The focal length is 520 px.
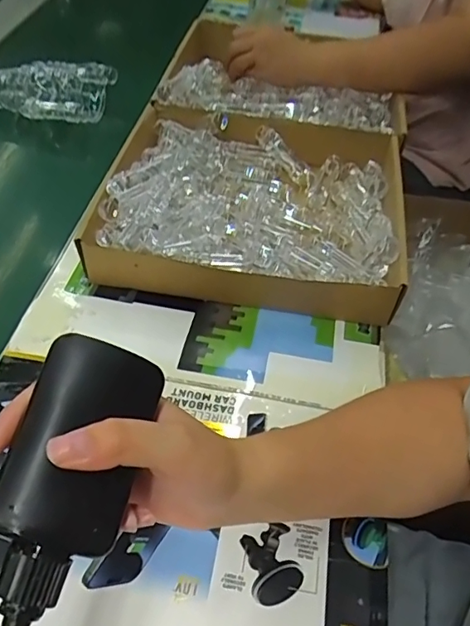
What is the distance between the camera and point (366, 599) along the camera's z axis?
0.34m

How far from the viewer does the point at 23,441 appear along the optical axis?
8.57 inches

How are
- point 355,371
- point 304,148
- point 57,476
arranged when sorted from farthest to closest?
1. point 304,148
2. point 355,371
3. point 57,476

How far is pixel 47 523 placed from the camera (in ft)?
0.68

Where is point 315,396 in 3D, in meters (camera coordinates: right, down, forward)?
(0.069, 0.072, 0.446)

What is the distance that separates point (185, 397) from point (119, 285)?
0.14 meters

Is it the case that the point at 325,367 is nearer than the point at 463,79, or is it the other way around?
the point at 325,367

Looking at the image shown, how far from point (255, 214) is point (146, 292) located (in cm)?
15.2

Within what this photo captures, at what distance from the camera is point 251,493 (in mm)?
278

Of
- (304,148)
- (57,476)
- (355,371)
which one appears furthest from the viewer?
(304,148)

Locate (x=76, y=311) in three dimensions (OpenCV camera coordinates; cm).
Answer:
(-15.1, -0.1, 49.8)

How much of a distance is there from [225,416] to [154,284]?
0.15 m

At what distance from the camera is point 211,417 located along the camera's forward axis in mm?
432

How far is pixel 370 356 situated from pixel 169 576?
25.7cm

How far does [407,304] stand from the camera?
0.79 meters

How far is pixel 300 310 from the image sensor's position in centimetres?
51.0

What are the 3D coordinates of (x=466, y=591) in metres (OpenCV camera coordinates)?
(0.210, 0.253, 0.462)

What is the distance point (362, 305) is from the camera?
48.7 centimetres

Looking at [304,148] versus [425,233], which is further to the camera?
[425,233]

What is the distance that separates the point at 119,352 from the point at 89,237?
11.30 inches

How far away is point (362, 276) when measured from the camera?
0.49 m

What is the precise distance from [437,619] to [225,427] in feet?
0.83

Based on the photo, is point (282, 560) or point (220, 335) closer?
point (282, 560)
